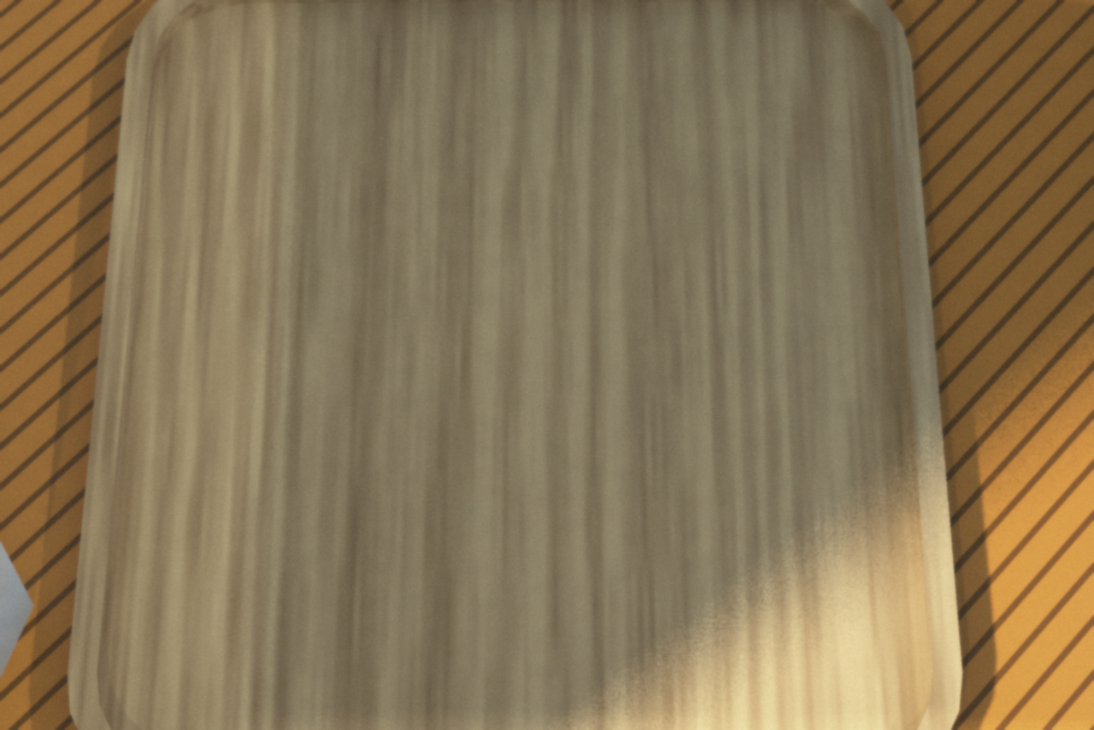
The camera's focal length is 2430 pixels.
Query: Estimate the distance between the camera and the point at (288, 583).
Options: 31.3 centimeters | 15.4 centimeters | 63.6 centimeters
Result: 63.6 centimeters
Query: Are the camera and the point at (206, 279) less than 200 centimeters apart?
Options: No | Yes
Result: Yes
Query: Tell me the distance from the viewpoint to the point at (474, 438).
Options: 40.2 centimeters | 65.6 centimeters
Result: 65.6 centimeters
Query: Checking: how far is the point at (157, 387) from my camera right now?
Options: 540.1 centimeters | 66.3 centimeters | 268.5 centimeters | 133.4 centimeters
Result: 66.3 centimeters
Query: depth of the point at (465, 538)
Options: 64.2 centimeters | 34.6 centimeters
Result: 64.2 centimeters
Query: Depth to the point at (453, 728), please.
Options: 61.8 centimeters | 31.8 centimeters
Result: 61.8 centimeters
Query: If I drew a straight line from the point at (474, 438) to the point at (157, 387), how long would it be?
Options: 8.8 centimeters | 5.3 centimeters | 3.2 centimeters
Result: 8.8 centimeters
